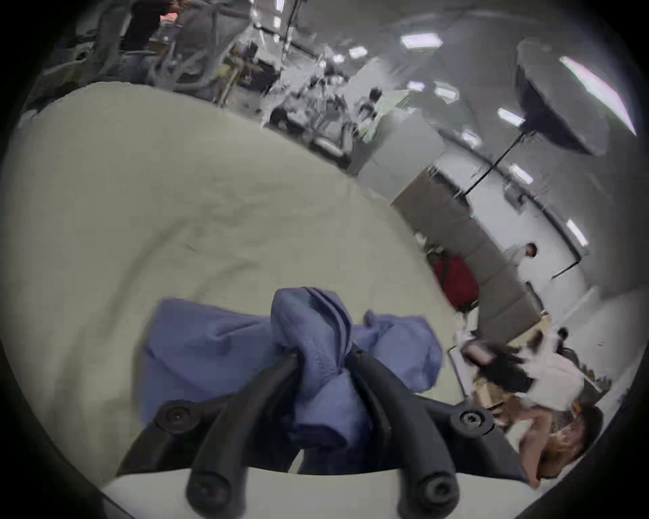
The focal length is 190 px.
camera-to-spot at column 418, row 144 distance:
269.6 cm
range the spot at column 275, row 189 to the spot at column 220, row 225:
19.2 cm
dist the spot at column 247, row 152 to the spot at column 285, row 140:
38.3 cm
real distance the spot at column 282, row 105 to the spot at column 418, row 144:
248.6 cm
